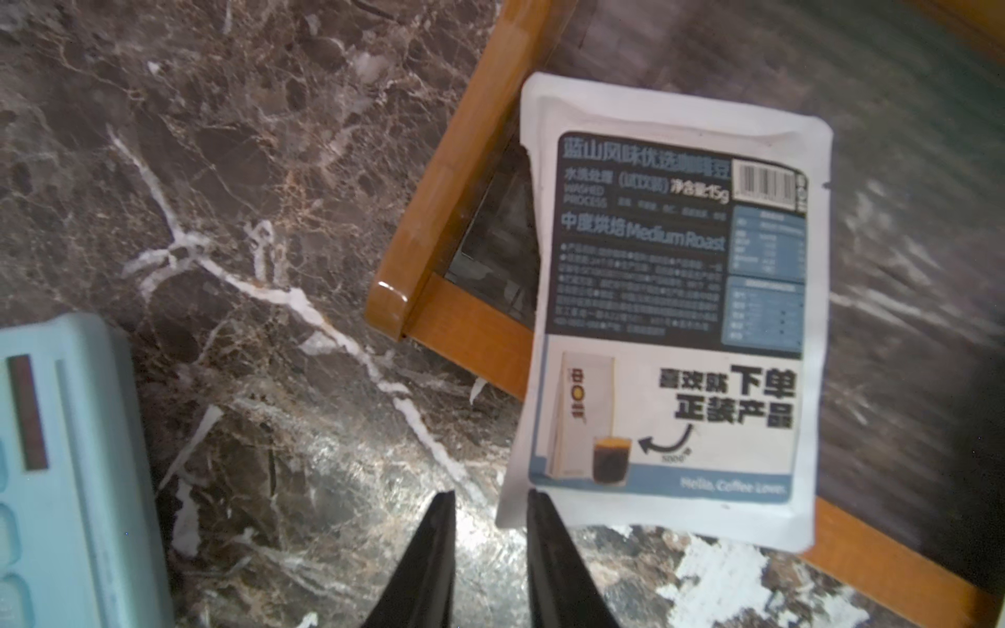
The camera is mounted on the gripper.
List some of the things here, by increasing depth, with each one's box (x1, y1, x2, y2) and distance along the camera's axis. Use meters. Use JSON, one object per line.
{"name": "brown wooden tray", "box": [366, 0, 1000, 627], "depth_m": 0.093}
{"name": "white coffee packet", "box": [497, 73, 832, 552], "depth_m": 0.096}

